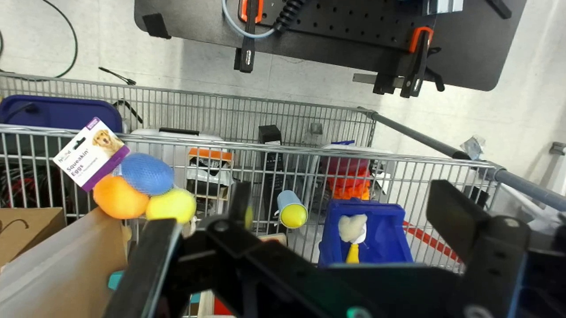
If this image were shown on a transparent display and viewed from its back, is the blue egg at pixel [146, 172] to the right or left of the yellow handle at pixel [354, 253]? Right.
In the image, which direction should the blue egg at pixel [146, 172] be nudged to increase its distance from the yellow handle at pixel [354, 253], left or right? Left.
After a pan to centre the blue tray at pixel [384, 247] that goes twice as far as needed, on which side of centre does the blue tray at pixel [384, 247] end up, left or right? Left.
